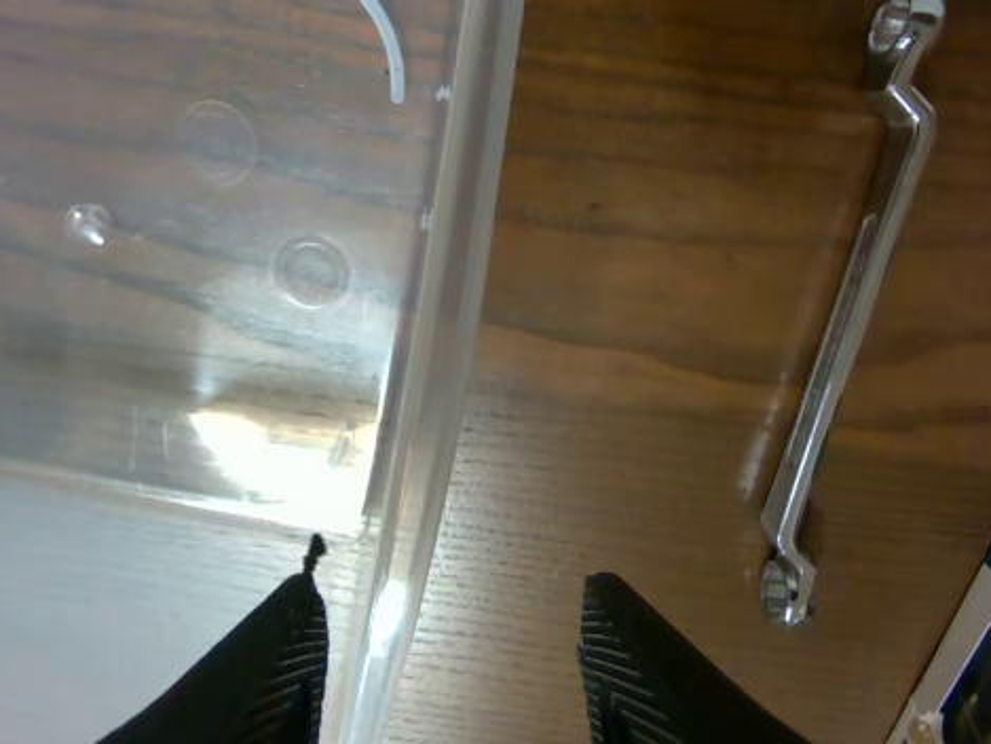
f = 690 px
<question>Based on this wrist cam shot, is the wrench left of where the TCP is now?</question>
<answer>no</answer>
<question>Approach-axis distance from fingertips to the wrench, please. Report lengths in inches. Leave out the unit.</question>
<answer>4.0</answer>
<question>how far till the fingertips are even with the container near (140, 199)
Report lengths in inches. Leave out the unit.</question>
<answer>4.3</answer>
